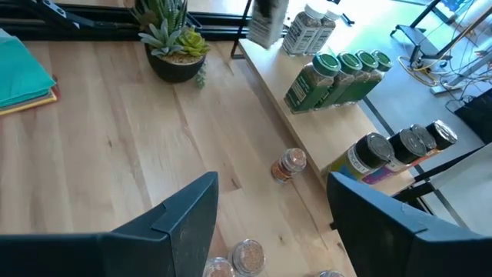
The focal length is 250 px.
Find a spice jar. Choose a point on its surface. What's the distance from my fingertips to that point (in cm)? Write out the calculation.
Where the fingertips would meet: at (274, 181), depth ≈ 10.9 cm
Spice jar: at (289, 165), depth ≈ 37.4 cm
Forward = object depth - fingertip depth = 37.4 - 10.9 = 26.5 cm
Right of the fingertips ≈ 4.8 cm
Down from the fingertips ≈ 2.0 cm
Total distance = √(forward² + right² + down²) = √(26.5² + 4.8² + 2.0²) = 27.0 cm
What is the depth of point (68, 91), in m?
0.369
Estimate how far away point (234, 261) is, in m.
0.276
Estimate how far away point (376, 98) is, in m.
2.193
